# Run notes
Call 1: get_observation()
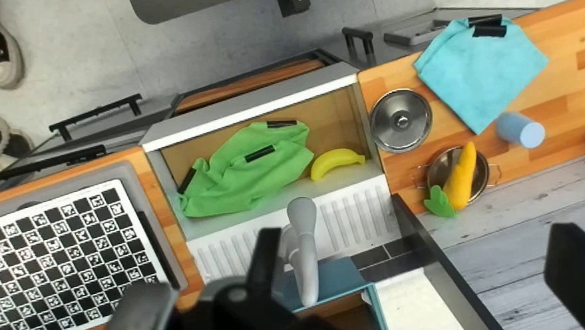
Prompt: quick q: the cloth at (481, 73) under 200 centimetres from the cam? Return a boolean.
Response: true

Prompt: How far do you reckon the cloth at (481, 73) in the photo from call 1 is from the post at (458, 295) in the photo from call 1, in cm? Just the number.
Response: 32.9

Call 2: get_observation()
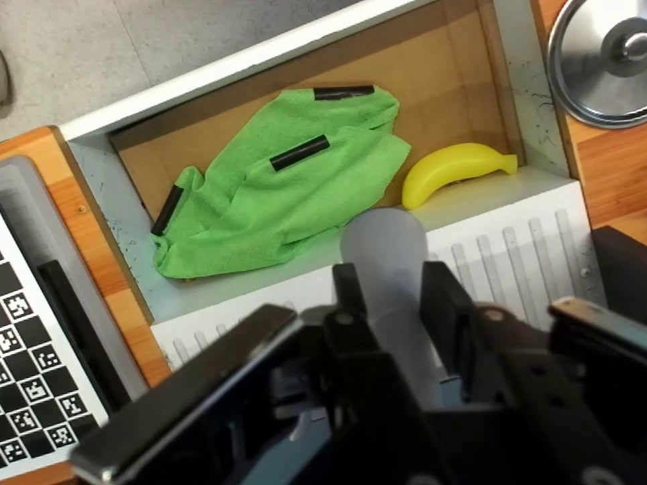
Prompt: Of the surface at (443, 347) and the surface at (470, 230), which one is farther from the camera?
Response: surface at (470, 230)

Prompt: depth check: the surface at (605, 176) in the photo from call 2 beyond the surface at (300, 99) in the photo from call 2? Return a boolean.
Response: false

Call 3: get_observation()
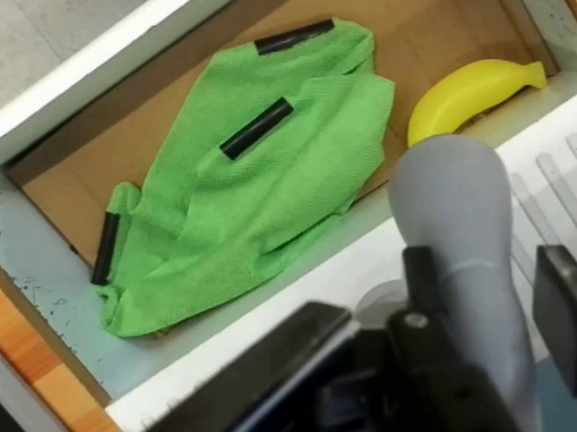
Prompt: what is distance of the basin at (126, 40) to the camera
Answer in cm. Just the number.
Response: 35.7

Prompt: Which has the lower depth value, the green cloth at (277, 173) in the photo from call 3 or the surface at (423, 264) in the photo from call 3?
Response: surface at (423, 264) in the photo from call 3

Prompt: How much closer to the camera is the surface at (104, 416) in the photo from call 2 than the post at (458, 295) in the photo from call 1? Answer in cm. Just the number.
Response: 16.9

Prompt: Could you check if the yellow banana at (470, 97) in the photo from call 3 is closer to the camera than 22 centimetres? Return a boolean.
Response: false

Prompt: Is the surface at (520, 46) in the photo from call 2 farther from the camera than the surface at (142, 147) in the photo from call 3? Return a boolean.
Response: false

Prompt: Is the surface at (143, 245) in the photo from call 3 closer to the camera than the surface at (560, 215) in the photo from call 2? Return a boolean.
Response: false

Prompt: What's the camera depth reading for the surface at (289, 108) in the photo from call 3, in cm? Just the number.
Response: 40.7

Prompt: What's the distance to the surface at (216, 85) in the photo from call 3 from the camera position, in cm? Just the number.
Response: 42.4

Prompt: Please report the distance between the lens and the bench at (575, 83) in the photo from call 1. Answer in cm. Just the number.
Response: 71.1

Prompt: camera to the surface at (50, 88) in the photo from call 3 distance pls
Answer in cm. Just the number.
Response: 36.7

